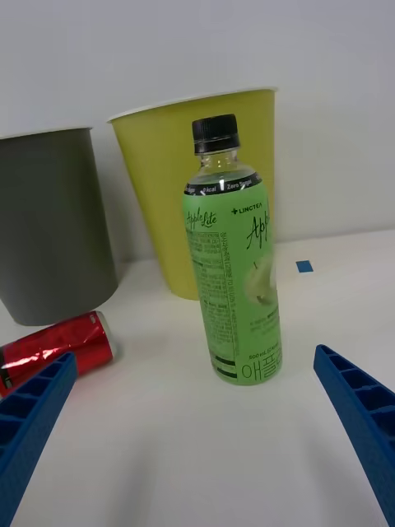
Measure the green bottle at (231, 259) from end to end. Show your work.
Actual size ≈ 20.4 cm
Opposite edges: (215, 117), (246, 384)
Size in the image = √((246 - 215)² + (384 - 117)²) = 269 px
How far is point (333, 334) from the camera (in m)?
0.310
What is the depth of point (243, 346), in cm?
25.0
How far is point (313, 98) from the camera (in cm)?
45.8
